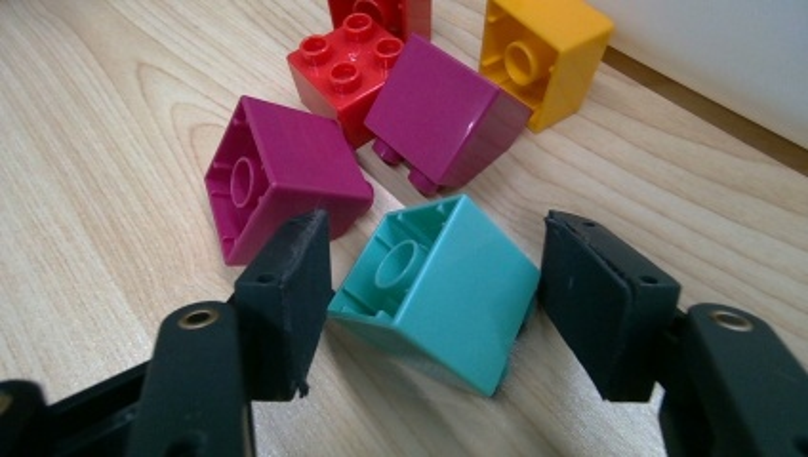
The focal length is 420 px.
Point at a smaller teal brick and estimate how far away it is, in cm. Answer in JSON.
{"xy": [433, 299], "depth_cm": 7.8}
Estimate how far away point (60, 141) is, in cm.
14.4
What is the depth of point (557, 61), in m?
0.108
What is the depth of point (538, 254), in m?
0.112
